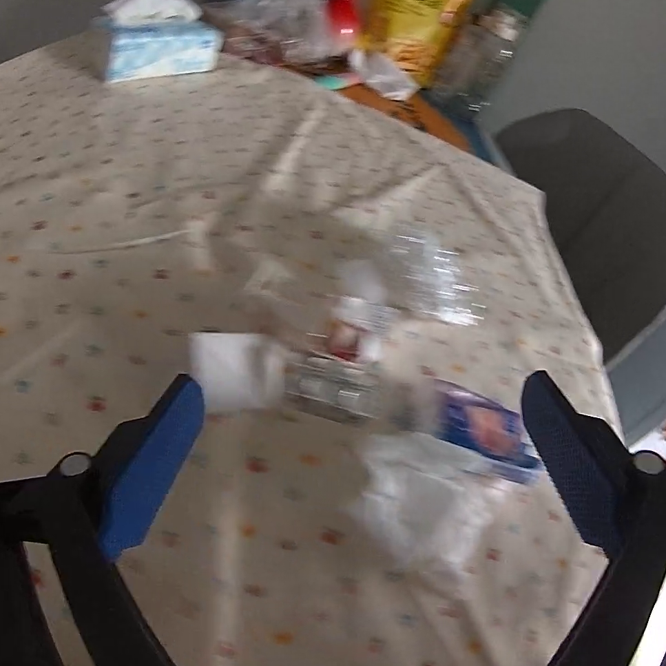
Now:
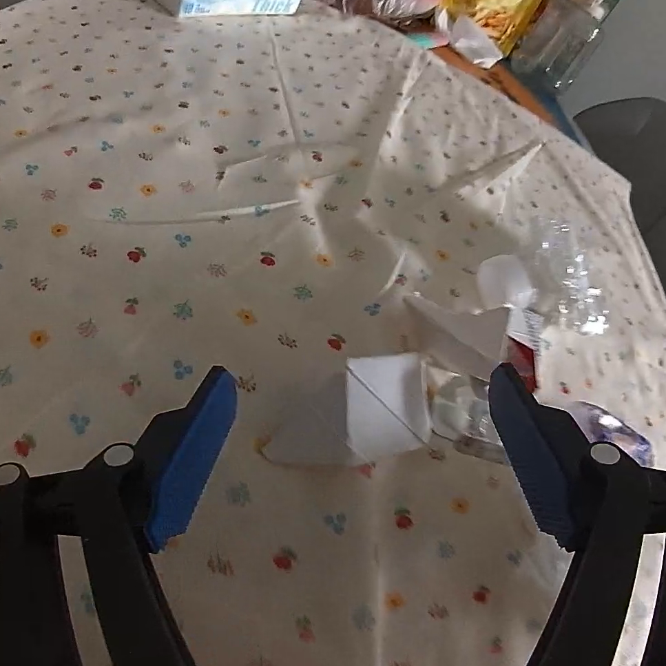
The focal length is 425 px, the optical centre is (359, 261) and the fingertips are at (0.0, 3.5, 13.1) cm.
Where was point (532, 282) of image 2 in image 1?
[383, 280]
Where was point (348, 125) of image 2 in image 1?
[242, 166]
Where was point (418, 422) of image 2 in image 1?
[260, 384]
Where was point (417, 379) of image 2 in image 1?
[262, 355]
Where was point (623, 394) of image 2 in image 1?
[503, 378]
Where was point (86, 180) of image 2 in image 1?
[32, 222]
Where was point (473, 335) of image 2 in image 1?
[306, 321]
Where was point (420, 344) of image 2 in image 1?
[274, 331]
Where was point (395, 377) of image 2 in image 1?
[237, 348]
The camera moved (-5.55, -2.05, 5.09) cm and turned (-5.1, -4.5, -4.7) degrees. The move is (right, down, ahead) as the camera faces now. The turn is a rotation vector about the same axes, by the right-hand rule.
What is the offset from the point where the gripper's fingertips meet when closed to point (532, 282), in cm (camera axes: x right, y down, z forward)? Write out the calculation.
Match in image 1: (383, 280)
Lens distortion: too large to triangulate
Estimated depth ≈ 20.6 cm
Right of the camera ≈ 8.9 cm
Down from the camera ≈ 1.1 cm
From the fingertips = (right, down, depth) - fingertips = (8.9, 1.1, 20.6) - (0.0, 3.5, 13.1) = (8.9, -2.4, 7.5) cm
Between the fingers? no
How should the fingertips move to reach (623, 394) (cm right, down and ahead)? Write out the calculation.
Match in image 1: (503, 378)
Lens distortion: too large to triangulate
Estimated depth ≈ 22.8 cm
Right of the camera ≈ 17.3 cm
Down from the camera ≈ 8.7 cm
From the fingertips = (right, down, depth) - fingertips = (17.3, 8.7, 22.8) - (0.0, 3.5, 13.1) = (17.3, 5.2, 9.7) cm
Between the fingers? no
